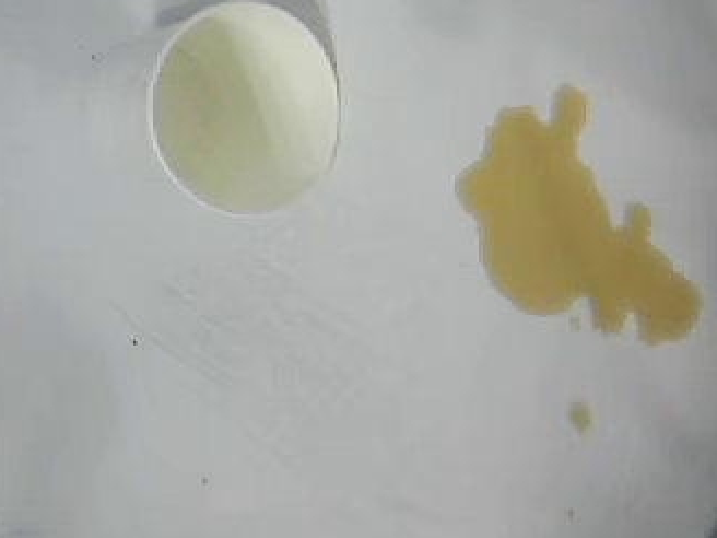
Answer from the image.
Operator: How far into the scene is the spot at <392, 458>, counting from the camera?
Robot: Looks like 37.3 cm.
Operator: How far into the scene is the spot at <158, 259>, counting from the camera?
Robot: Looks like 45.9 cm.
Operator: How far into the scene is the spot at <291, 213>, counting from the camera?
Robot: Looks like 39.5 cm.
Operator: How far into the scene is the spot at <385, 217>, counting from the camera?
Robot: Looks like 36.3 cm.
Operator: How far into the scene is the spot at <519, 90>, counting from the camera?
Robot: Looks like 31.9 cm.
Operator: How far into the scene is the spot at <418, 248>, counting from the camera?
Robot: Looks like 35.3 cm.
